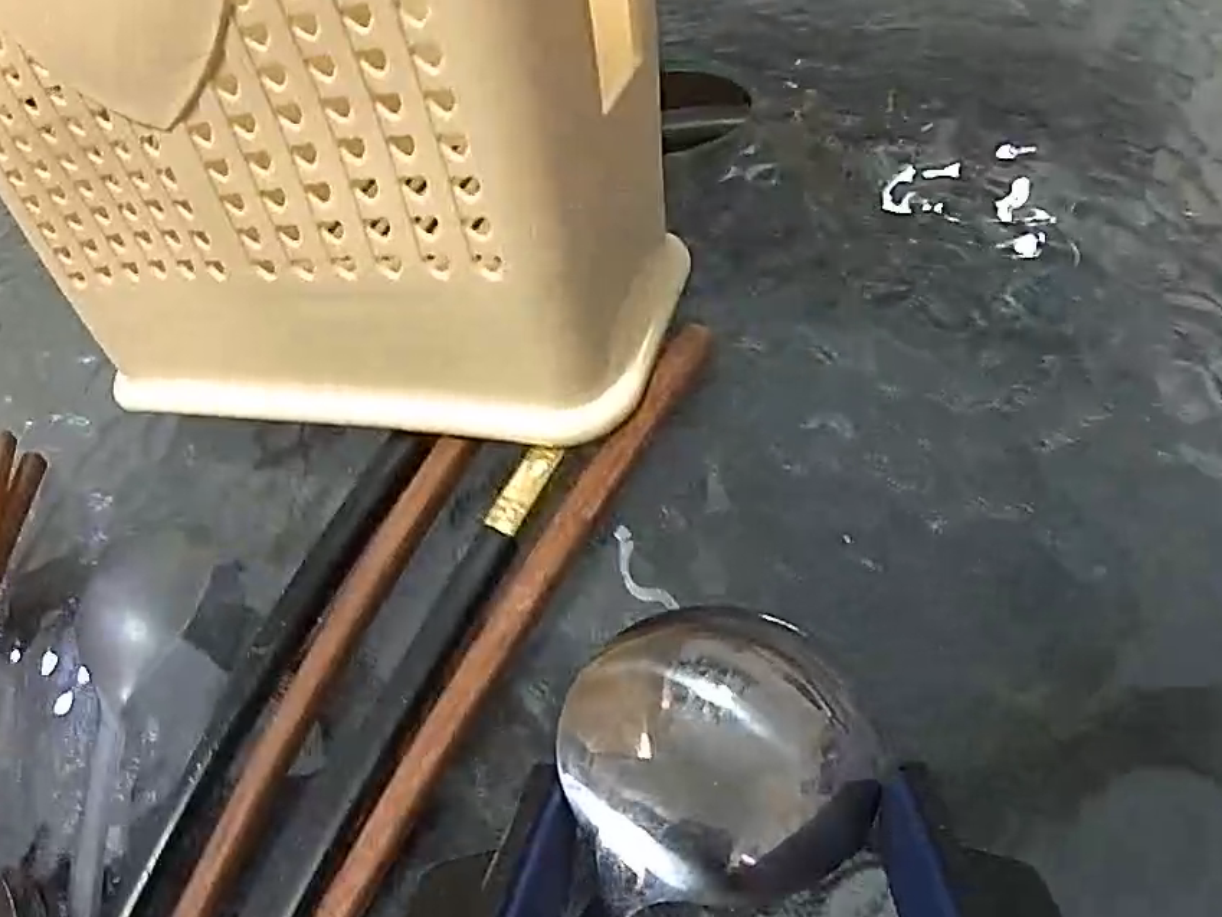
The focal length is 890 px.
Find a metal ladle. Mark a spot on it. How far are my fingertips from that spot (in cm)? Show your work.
Where the fingertips would meet: pixel (733, 802), depth ≈ 12.9 cm
Metal ladle: pixel (713, 766), depth ≈ 11.8 cm
Forward = object depth - fingertip depth = 11.8 - 12.9 = -1.1 cm
Right of the fingertips ≈ -0.3 cm
Down from the fingertips ≈ -0.8 cm
Distance = √(forward² + right² + down²) = √((-1.1)² + (-0.3)² + (-0.8)²) = 1.4 cm
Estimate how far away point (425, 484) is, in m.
0.156
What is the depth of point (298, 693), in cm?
13.9
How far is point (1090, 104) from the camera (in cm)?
21.2
